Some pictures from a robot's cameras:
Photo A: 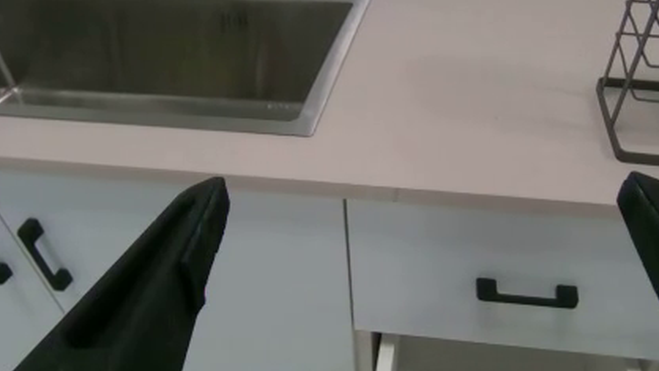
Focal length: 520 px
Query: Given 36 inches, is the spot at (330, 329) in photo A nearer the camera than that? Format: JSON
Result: {"estimate": true}
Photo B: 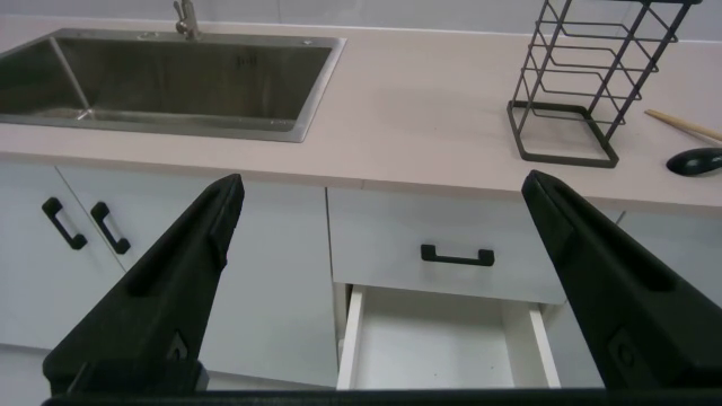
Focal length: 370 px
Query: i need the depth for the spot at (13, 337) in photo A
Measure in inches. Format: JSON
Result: {"estimate_in": 29.8}
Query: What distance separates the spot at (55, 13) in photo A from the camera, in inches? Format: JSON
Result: {"estimate_in": 37.0}
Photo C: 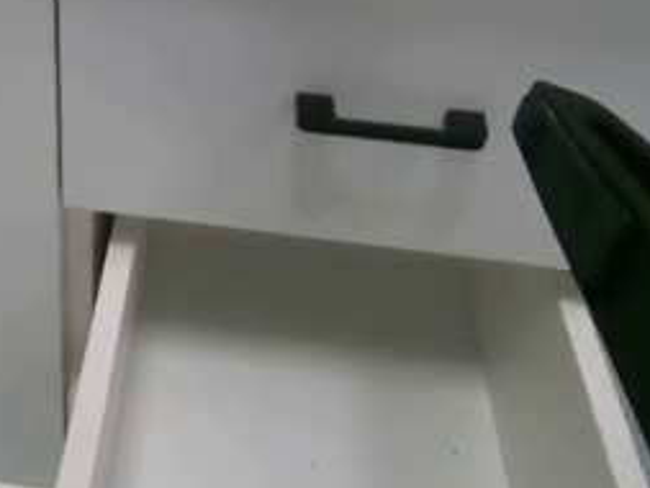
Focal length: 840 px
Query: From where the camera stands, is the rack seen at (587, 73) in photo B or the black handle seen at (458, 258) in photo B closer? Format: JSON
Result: {"estimate": "black handle"}
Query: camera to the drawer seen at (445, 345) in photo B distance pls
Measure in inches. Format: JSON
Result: {"estimate_in": 28.1}
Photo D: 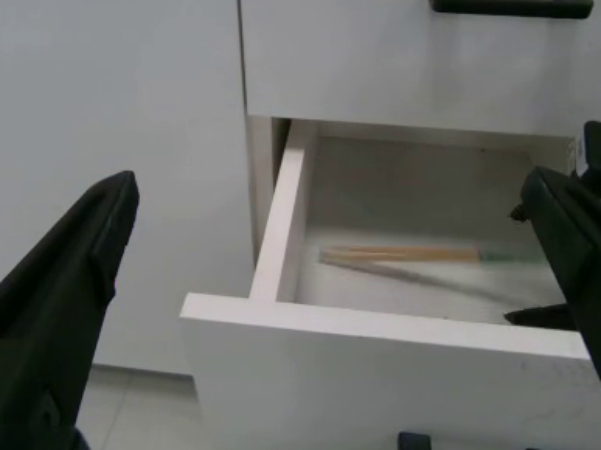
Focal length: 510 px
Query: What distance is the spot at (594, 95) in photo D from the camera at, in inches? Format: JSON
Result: {"estimate_in": 15.0}
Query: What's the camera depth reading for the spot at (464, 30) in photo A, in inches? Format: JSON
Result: {"estimate_in": 28.3}
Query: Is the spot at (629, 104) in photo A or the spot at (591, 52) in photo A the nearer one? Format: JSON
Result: {"estimate": "spot at (629, 104) in photo A"}
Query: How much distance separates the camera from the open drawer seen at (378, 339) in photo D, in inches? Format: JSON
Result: {"estimate_in": 10.6}
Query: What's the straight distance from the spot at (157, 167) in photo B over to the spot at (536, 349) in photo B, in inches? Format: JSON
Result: {"estimate_in": 24.3}
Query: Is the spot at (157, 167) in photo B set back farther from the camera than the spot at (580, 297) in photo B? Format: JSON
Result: {"estimate": true}
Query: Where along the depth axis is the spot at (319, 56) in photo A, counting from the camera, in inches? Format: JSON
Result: {"estimate_in": 33.7}
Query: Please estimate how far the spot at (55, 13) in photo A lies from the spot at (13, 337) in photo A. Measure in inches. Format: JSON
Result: {"estimate_in": 20.7}
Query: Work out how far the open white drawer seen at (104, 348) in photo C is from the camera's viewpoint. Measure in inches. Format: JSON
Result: {"estimate_in": 19.6}
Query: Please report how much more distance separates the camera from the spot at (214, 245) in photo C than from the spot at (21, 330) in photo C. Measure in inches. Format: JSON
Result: {"estimate_in": 5.8}
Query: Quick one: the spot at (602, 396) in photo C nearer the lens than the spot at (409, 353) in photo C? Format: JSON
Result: {"estimate": true}
